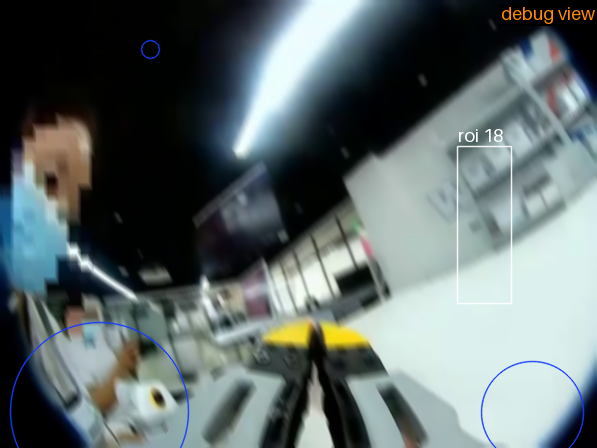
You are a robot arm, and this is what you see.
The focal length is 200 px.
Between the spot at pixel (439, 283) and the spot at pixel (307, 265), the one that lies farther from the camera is the spot at pixel (307, 265).
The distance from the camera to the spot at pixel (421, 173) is 8 ft.
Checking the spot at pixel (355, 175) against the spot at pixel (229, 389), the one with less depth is the spot at pixel (229, 389).
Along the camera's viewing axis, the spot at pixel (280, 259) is 20 ft out.
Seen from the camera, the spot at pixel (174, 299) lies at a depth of 16 ft.
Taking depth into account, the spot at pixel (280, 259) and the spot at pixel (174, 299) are 12 ft apart.
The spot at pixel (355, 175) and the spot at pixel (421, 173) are 4 ft apart.
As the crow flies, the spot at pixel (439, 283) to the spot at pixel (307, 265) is 15 ft.
